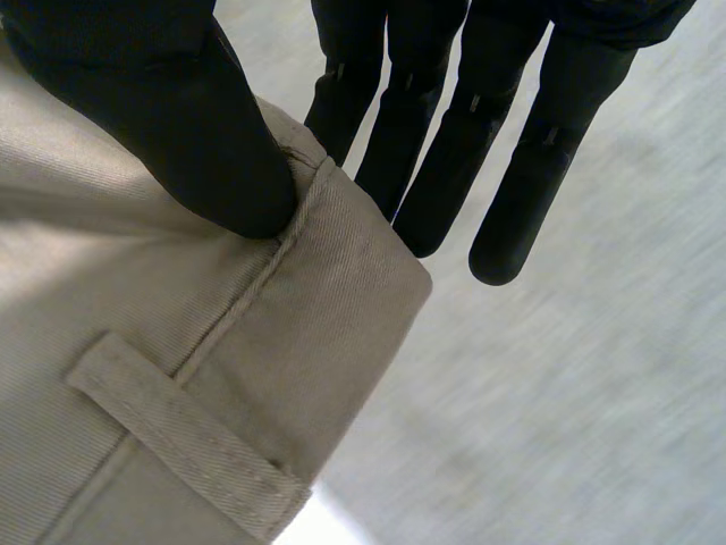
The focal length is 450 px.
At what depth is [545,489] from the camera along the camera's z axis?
1.629 ft

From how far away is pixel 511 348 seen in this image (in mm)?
518

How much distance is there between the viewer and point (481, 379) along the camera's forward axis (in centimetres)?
52.4

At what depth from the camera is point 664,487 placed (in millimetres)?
466

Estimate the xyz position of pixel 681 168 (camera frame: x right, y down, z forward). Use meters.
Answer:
(0.356, -0.111, 0.489)

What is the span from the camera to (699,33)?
1.633ft

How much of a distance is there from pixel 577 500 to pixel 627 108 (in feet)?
1.458

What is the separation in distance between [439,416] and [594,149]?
362mm

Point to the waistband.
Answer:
(285, 329)

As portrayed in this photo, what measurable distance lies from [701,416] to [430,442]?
0.941 ft

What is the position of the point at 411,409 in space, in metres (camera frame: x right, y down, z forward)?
(0.063, 0.170, 0.542)

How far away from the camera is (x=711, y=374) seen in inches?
18.25

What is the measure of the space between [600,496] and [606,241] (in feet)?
0.919

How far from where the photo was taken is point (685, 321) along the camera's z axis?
474 mm

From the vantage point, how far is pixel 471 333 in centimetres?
53.2
